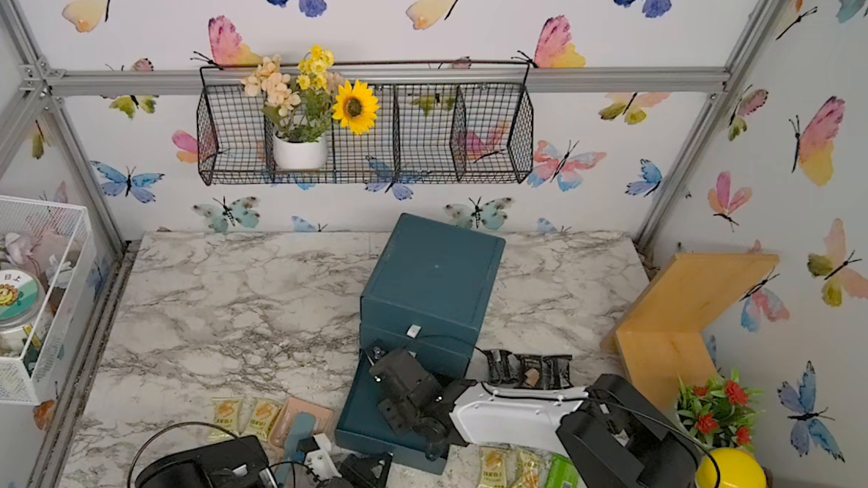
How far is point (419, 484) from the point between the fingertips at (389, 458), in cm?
6.7
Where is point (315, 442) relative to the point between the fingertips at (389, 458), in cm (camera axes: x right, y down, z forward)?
-11.7, -3.3, -2.8
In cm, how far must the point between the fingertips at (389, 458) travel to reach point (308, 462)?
13.6
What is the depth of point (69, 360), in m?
1.10
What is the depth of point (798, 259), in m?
0.81
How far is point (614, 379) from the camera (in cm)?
54.6
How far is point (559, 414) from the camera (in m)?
0.55
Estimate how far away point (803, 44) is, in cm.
82.4
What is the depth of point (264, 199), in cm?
118.8
